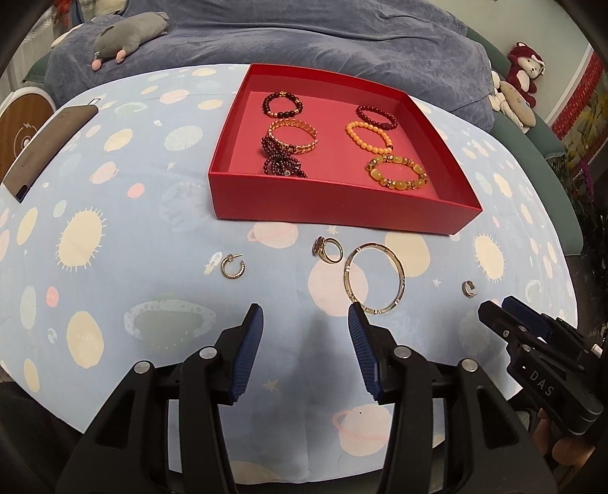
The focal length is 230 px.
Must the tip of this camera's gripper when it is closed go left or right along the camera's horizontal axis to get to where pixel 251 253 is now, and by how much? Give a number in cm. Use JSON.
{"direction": "left", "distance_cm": 3.9}

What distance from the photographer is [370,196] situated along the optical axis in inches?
6.36

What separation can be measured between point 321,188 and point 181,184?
132 millimetres

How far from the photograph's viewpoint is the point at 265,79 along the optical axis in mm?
271

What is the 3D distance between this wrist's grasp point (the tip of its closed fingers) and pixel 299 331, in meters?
0.031

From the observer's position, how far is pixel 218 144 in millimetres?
148

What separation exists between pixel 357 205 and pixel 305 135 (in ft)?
0.432

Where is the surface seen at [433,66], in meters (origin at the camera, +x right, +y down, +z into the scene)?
(0.640, -0.897, 0.765)

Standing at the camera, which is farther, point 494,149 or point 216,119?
point 494,149

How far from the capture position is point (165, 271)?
0.503ft

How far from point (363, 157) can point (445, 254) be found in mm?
141

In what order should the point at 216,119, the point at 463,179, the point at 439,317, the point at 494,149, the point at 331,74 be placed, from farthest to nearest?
the point at 494,149, the point at 331,74, the point at 216,119, the point at 463,179, the point at 439,317

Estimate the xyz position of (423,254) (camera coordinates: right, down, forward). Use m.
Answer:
(0.115, 0.007, 0.205)

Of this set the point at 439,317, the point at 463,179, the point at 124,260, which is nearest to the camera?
the point at 124,260

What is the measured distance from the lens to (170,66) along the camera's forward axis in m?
0.558

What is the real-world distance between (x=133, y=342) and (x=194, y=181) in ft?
0.486

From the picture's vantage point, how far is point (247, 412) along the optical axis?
0.392 ft

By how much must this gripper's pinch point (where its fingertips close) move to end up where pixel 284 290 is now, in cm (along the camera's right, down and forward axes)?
(-1.4, -0.4, 3.3)

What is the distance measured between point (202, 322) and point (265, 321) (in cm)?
4.4

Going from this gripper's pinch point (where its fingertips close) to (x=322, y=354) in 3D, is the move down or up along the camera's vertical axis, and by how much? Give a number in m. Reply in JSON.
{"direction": "down", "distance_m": 0.038}

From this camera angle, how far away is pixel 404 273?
7.48 inches

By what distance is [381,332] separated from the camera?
93mm

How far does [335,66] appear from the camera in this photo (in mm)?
668

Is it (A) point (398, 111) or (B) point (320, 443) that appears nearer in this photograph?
(B) point (320, 443)

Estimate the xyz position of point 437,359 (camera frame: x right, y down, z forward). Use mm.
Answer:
(111, 95, 157)

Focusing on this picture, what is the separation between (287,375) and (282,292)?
0.193 ft

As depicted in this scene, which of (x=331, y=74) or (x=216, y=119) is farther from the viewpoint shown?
(x=331, y=74)
